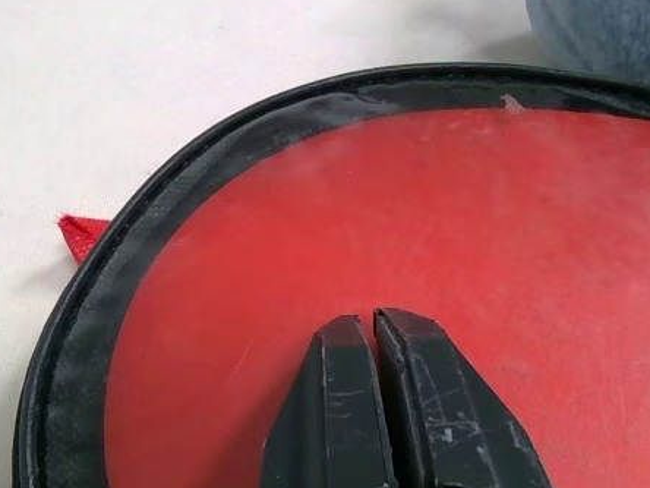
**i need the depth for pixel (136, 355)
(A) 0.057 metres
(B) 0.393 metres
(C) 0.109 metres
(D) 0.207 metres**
C

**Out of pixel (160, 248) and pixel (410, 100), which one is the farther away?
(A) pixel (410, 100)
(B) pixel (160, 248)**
A

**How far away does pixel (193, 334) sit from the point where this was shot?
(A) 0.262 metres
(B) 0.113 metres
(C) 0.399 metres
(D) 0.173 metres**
B

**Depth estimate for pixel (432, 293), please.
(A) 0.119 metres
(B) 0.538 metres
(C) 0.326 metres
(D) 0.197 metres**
A

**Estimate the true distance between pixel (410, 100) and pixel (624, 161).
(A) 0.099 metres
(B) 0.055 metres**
B

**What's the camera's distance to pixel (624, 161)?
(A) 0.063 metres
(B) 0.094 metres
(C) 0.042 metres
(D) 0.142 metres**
D

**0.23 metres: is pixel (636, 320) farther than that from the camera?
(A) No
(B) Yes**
A

